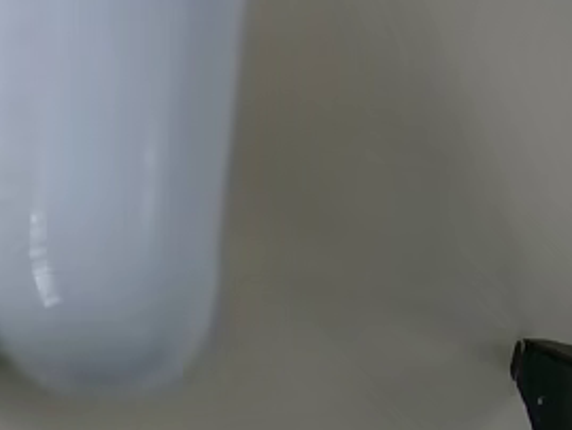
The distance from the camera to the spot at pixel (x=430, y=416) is 4 inches.
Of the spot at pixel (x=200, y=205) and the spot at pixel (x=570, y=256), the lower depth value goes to the spot at pixel (x=200, y=205).
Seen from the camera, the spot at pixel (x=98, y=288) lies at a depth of 3 inches.
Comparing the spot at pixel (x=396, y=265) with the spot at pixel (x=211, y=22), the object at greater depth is the spot at pixel (x=396, y=265).
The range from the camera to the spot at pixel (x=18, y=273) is 3 inches.
